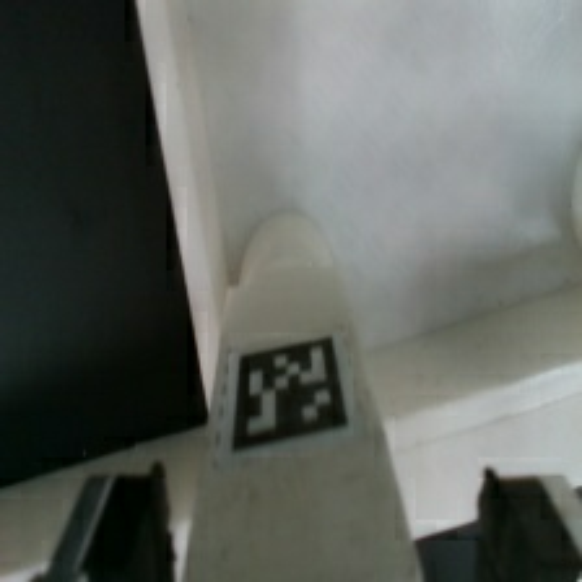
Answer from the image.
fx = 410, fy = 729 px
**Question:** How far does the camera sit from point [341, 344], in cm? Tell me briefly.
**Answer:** About 9.0 cm from the camera.

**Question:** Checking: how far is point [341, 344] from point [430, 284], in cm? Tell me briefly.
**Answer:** Best guess: 6.8 cm.

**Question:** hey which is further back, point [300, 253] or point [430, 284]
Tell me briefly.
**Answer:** Point [430, 284] is farther.

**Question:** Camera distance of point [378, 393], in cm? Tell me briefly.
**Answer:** I'd say 13.6 cm.

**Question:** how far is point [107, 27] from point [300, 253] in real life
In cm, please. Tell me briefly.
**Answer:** Close to 6.9 cm.

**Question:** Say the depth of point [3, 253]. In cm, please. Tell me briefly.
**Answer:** Roughly 13.7 cm.

